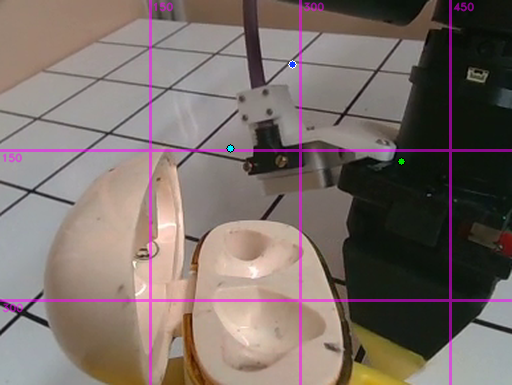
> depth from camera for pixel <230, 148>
The camera is separated from pixel <230, 148> by 45.9 cm.
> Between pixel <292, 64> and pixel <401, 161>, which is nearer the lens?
Comparing how far pixel <401, 161> and pixel <292, 64> are from the camera, the nearer is pixel <401, 161>.
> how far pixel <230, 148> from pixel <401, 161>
A string stretched from pixel <230, 148> to pixel <401, 161> would measure 25.9 cm.
